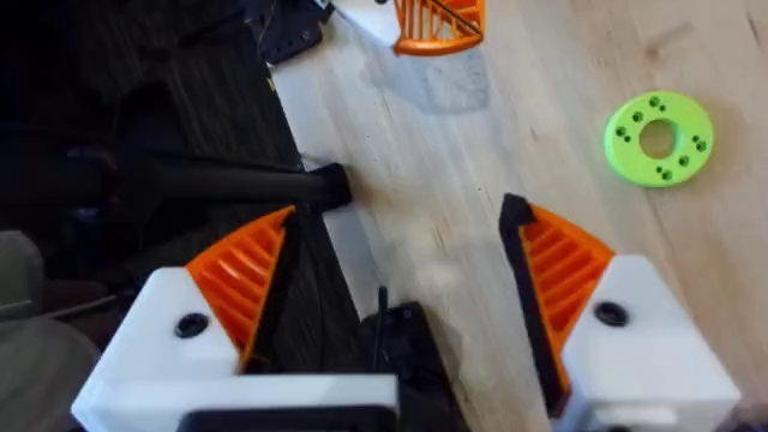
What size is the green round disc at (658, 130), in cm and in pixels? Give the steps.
Physical span ≈ 8.6 cm
Edges: (658, 91), (658, 186)
Apparent span = 186 − 91 = 95 px
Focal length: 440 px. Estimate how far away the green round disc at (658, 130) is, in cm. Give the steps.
Distance = focal length × physical span ÷ apparent span = 440 × 8.6 ÷ 95 = 39.8 cm
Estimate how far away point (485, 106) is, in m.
0.445
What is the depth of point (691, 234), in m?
0.412
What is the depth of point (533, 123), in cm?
43.7
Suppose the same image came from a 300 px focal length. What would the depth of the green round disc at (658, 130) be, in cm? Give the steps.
Distance = focal length × physical span ÷ apparent span = 300 × 8.6 ÷ 95 = 27.2 cm
